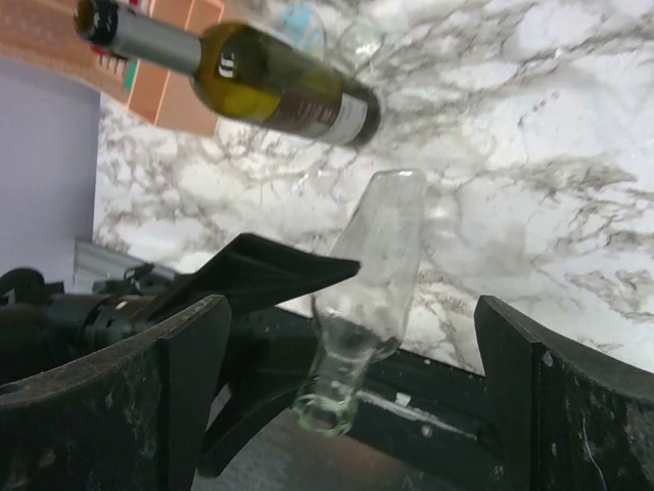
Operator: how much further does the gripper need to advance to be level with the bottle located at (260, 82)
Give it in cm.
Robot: Approximately 22.5 cm.
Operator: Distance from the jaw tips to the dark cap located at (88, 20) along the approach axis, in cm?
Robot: 17.7 cm from the fingertips.
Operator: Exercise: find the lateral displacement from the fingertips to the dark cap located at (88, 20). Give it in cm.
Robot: Best guess: 15.4 cm to the left.
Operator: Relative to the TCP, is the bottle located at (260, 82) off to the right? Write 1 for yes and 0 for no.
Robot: 0
